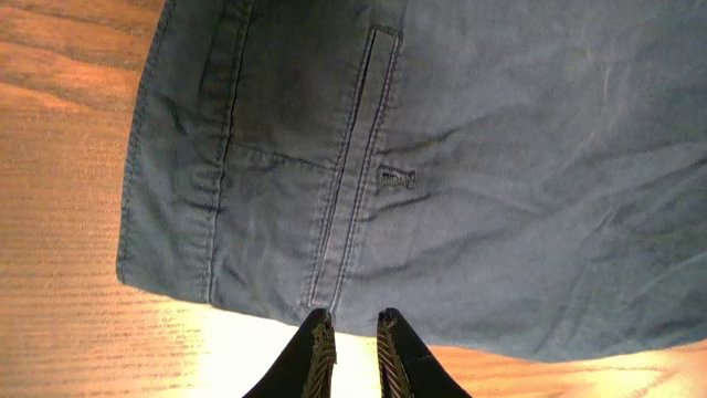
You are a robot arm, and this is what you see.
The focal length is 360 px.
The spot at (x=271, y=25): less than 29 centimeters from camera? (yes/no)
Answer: Yes
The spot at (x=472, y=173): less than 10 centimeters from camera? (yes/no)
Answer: No
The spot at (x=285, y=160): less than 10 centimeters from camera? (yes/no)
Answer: No
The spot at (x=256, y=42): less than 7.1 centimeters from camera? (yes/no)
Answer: No
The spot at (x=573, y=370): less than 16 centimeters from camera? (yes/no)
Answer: No
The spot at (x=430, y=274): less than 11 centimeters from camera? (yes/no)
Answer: No
